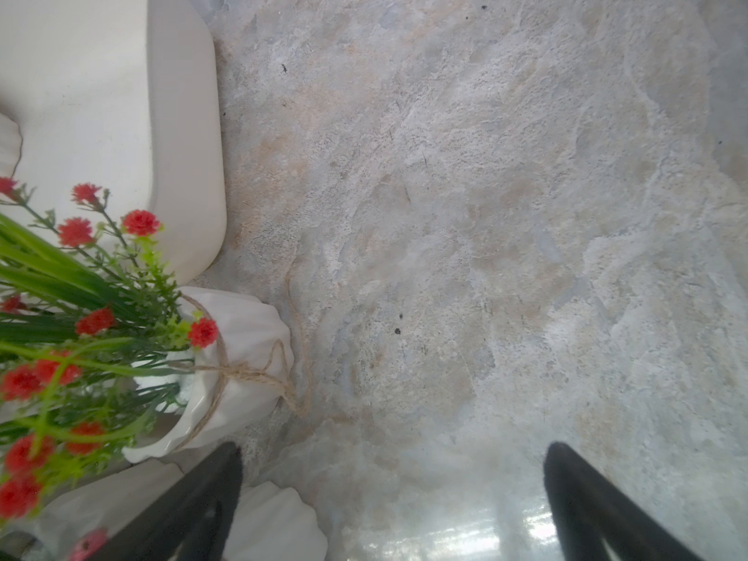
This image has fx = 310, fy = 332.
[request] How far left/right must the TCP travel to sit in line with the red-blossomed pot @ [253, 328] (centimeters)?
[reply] 9.9 cm to the left
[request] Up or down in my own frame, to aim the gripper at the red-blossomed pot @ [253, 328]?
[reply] down
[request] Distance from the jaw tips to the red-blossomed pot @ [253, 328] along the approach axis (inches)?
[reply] 4.5 in
